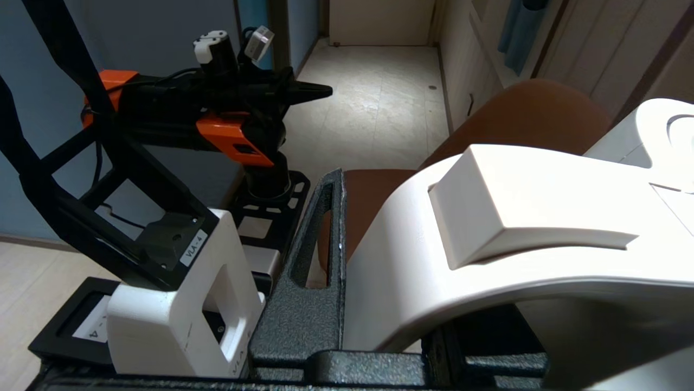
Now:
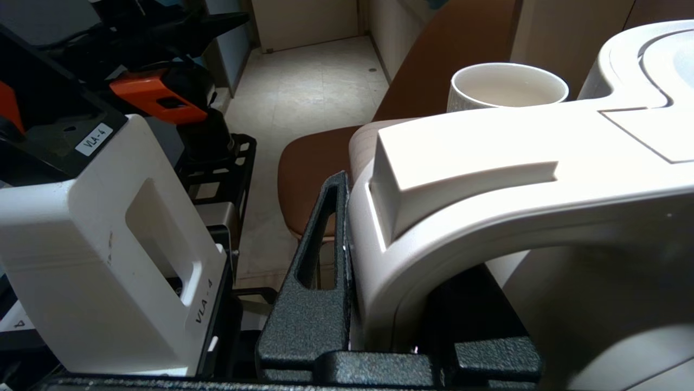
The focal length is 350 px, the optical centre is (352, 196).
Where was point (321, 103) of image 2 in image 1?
[374, 113]
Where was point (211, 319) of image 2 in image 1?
[243, 367]
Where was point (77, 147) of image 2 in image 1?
[181, 259]
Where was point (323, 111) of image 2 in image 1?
[374, 121]
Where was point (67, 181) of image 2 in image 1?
[171, 293]
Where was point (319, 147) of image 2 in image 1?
[364, 185]
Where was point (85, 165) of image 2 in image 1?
[184, 276]
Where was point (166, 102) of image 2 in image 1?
[241, 147]
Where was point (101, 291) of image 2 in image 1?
[172, 363]
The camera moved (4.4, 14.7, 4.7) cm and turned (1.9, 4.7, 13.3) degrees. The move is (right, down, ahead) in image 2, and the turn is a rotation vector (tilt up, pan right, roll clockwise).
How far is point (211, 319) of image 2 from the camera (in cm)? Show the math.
In image 1: (243, 367)
Lens distortion: small
Corrected for the turn = (243, 367) rotated by (-1.9, -4.7, -13.3) degrees = (255, 411)
Disparity in y = 411 - 319 = 92 px
Pixels from centre = 411 - 196 = 215 px
Depth = (focal length × move down - pixels from centre × move ahead) / disparity = (350 × 14.7 - 215 × 4.7) / 92 = (5145 - 1010.5) / 92 = 4134.5 / 92 = 44.9 cm
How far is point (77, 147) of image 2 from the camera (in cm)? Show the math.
In image 1: (181, 259)
Lens distortion: small
Corrected for the turn = (181, 259) rotated by (-1.9, -4.7, -13.3) degrees = (164, 317)
Disparity in y = 317 - 147 = 170 px
Pixels from centre = 317 - 196 = 121 px
Depth = (focal length × move down - pixels from centre × move ahead) / disparity = (350 × 14.7 - 121 × 4.7) / 170 = (5145 - 568.7) / 170 = 4576.3 / 170 = 26.9 cm
